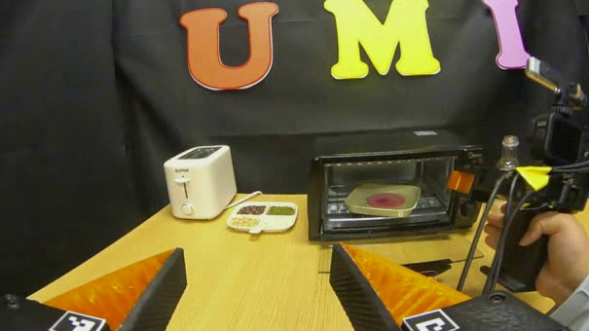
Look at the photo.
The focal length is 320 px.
[request] Checking: how far is the divided snack tray at (261, 216) from the white toaster at (200, 181)?
[reply] Measured point to point, the divided snack tray at (261, 216) and the white toaster at (200, 181) are 16 centimetres apart.
[request] closer one? the white toaster at (200, 181) / the wooden desk at (265, 315)
[reply] Weighing the white toaster at (200, 181) against the wooden desk at (265, 315) for camera distance, the nearer is the wooden desk.
[request] How far from the camera would you say the divided snack tray at (261, 216) is?
[reply] The camera depth at the divided snack tray at (261, 216) is 69 centimetres.
[request] What's the front-to-back distance from the spot at pixel (402, 237) to the spot at pixel (211, 64), relative to the camera?
[reply] Along the viewing axis, the spot at pixel (211, 64) lies beyond the spot at pixel (402, 237) by 30 centimetres.
[request] Is the spot at pixel (138, 58) more remote from the camera than the spot at pixel (52, 256)?
[reply] Yep.
[request] What depth would a depth sensor at the camera report for the spot at pixel (345, 56)?
[reply] The spot at pixel (345, 56) lies at roughly 85 centimetres from the camera.
[request] depth of the spot at pixel (184, 47)
[reply] The spot at pixel (184, 47) has a depth from the camera of 85 centimetres.
